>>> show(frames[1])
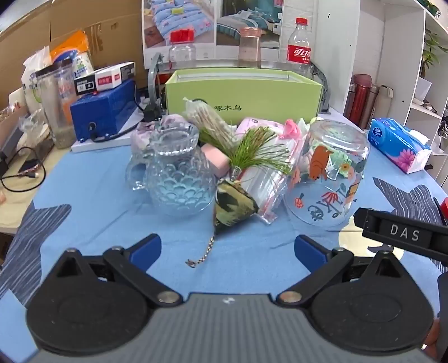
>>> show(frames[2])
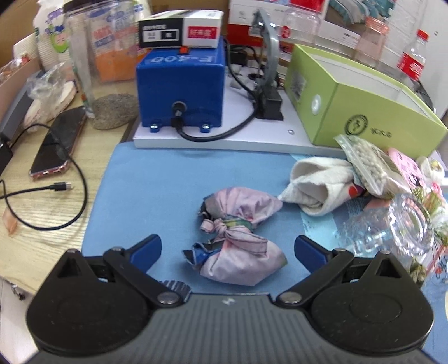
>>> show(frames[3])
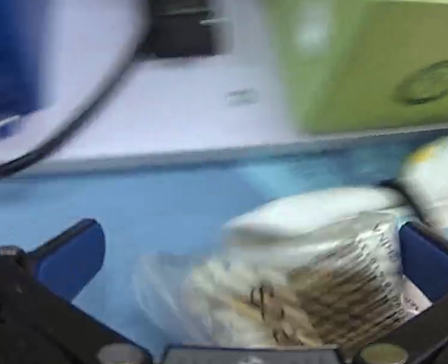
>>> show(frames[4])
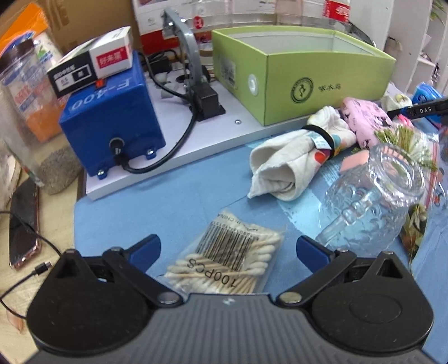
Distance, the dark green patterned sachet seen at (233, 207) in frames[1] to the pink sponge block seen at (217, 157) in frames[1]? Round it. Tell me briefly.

My estimate is 7 cm.

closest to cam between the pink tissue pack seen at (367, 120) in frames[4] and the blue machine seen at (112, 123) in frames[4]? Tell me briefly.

The blue machine.

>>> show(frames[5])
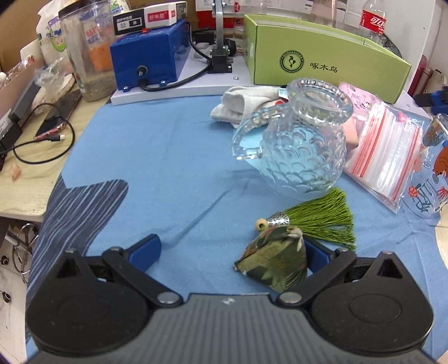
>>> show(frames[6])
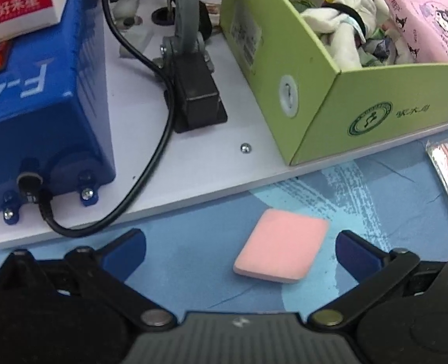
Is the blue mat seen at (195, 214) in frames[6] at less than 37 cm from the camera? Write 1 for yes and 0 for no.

1

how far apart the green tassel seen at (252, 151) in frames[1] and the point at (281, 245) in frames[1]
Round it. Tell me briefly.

Around 11 cm, point to point.

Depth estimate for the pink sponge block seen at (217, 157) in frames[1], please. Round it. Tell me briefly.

24 cm, roughly.

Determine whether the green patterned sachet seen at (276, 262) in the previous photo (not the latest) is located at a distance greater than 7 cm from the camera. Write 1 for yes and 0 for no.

1

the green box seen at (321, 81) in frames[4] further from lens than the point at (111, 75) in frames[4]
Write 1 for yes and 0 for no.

1

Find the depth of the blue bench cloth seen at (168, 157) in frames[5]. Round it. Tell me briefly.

It's about 20 cm away.

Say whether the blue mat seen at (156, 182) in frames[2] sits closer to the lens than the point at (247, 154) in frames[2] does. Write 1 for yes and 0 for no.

1

